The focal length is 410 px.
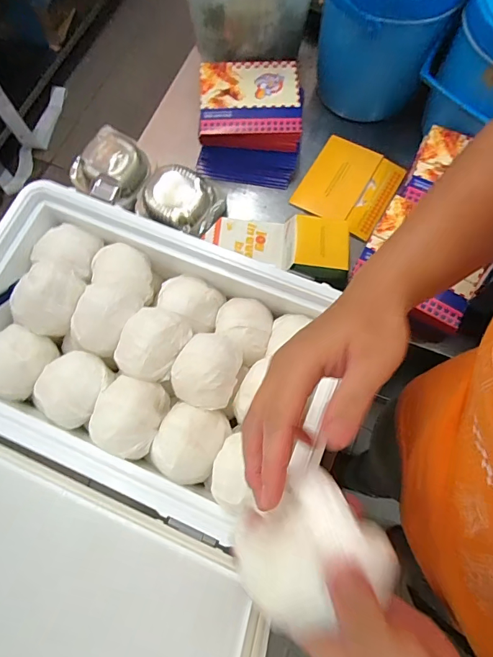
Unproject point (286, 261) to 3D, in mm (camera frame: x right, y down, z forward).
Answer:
(66, -111, 676)

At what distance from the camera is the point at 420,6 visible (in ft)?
1.943

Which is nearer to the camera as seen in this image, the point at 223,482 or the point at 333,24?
the point at 223,482

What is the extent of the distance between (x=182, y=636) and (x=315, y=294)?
15.43 inches

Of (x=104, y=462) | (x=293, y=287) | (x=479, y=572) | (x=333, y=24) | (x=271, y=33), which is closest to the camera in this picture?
(x=479, y=572)

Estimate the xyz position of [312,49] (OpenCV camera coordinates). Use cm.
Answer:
(13.9, -58.7, 86.2)

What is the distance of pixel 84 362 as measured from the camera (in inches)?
20.04

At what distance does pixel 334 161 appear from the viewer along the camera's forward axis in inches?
29.75

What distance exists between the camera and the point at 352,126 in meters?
0.808

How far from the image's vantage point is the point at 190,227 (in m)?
0.694

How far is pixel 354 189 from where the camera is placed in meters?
0.754

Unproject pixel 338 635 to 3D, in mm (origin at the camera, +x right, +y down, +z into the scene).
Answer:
(52, 174, 232)

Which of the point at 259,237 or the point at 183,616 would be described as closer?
the point at 183,616

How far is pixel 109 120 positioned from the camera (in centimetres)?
217.5

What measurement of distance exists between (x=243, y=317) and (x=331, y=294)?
0.381 feet

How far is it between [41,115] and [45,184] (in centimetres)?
163.4

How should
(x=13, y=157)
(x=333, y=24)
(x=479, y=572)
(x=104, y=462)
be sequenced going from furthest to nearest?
(x=13, y=157) > (x=333, y=24) > (x=104, y=462) > (x=479, y=572)

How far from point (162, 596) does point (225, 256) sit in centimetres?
39.0

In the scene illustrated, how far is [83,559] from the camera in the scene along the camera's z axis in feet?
1.357

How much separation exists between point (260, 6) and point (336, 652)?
836 millimetres

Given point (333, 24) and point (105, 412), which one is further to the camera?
point (333, 24)

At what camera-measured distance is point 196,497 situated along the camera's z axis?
45.9 centimetres

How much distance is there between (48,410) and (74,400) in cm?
3.3
